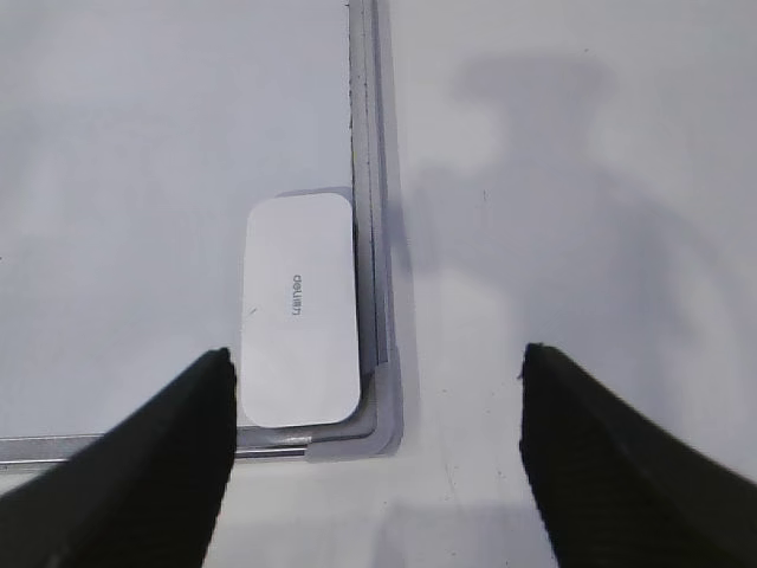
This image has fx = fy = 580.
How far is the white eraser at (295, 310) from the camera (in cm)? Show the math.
Real span ≈ 5.8 cm
Edges: (244, 310), (355, 310)
Span in pixels = 355 - 244 = 111 px
Depth = focal length * real span / span in pixels = 580 * 5.8 / 111 = 30.3 cm
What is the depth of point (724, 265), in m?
0.340
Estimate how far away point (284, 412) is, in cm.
28.4
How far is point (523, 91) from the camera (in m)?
0.400
